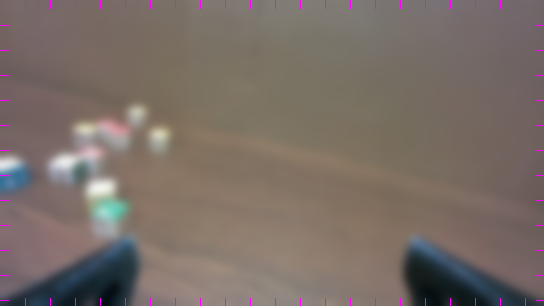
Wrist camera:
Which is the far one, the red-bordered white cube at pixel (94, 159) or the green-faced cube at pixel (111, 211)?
I think the red-bordered white cube.

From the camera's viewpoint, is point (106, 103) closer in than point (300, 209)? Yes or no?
No

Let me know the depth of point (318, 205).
About 0.441 m from the camera.

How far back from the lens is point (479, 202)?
Around 0.537 m.

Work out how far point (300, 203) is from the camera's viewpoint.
I'd say 0.438 m.

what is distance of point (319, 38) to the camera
Looks like 0.537 m.

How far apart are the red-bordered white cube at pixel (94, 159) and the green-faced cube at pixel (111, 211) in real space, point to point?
That's roughly 0.134 m.

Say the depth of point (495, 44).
Close to 0.483 m.

